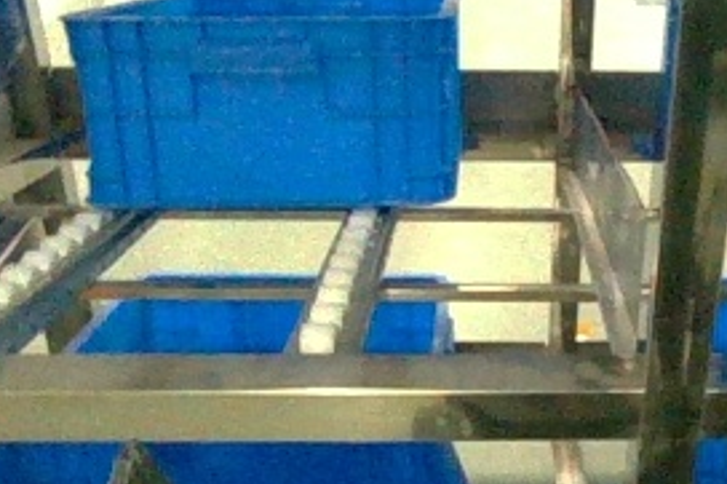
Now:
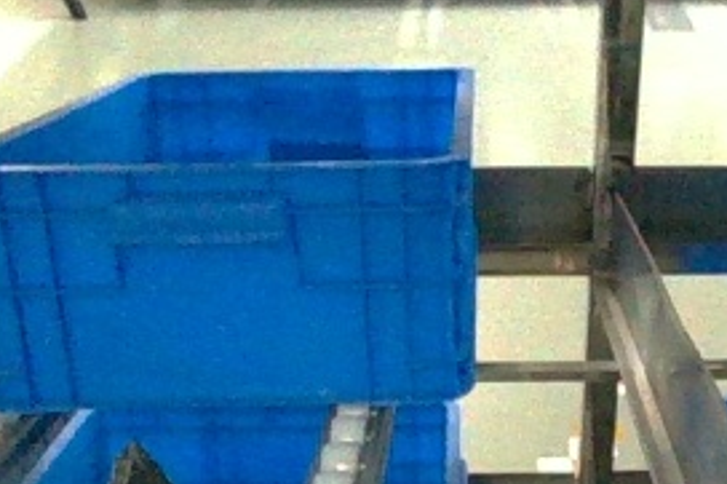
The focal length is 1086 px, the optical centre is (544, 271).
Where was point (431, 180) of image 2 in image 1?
[423, 34]
